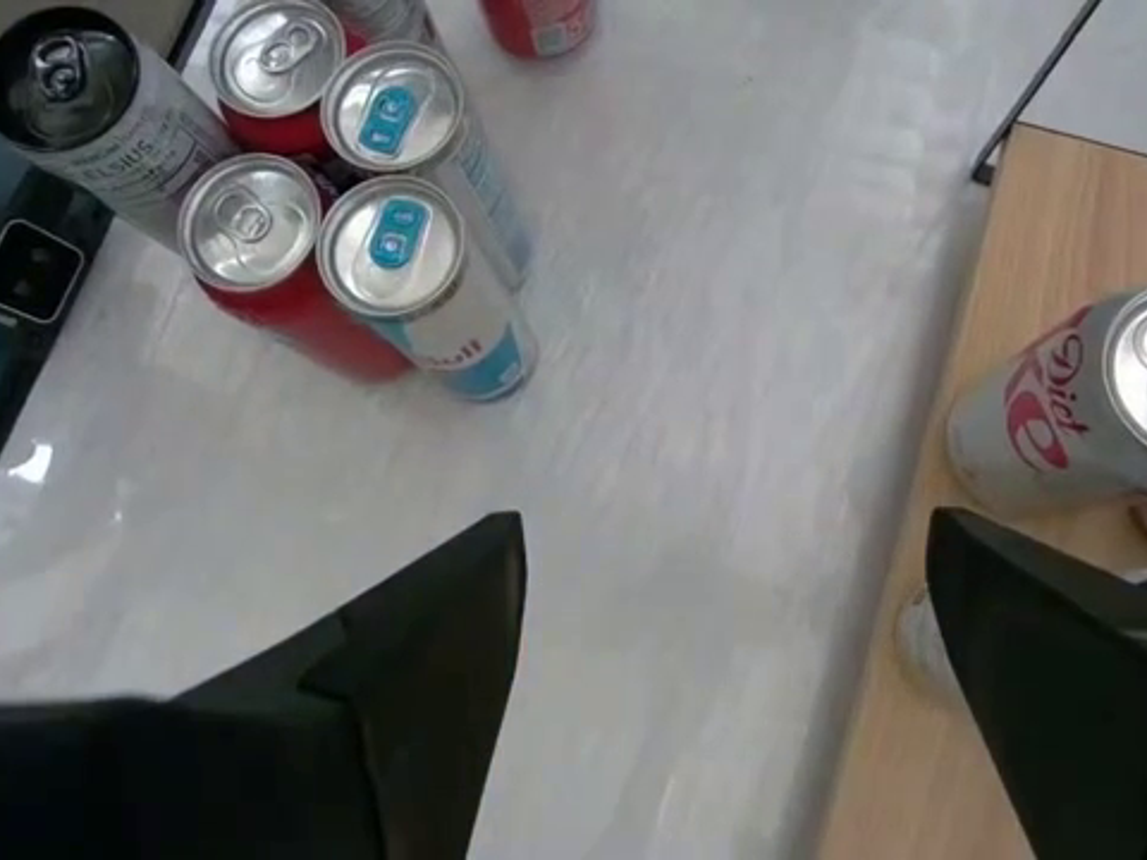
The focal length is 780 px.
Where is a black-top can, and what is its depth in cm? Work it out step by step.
Position in the image: (91, 106)
Edges: (65, 177), (146, 47)
Size in the image = √((146 − 65)² + (177 − 47)²) = 153 px
Actual size ≈ 5.2 cm
Depth = focal length × actual size ÷ size in the image = 780 × 5.2 ÷ 153 = 26.5 cm
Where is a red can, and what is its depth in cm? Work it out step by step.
Position in the image: (252, 216)
Edges: (226, 160), (321, 361)
Size in the image = √((321 − 226)² + (361 − 160)²) = 222 px
Actual size ≈ 8.8 cm
Depth = focal length × actual size ÷ size in the image = 780 × 8.8 ÷ 222 = 30.9 cm
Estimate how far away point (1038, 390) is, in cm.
24.3
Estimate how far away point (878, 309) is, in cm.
39.4
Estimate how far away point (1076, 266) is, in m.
0.346
